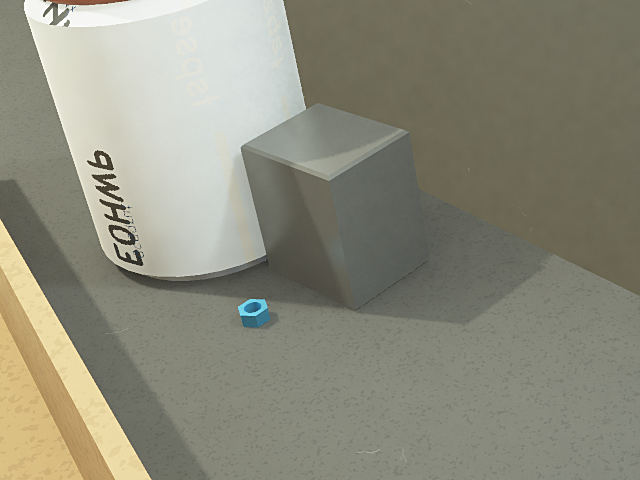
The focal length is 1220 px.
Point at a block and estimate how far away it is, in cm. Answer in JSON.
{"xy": [337, 203], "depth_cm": 39.3}
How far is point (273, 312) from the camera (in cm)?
42.3
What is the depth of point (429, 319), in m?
0.403
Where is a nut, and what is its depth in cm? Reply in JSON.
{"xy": [254, 313], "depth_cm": 41.6}
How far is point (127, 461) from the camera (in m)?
0.251
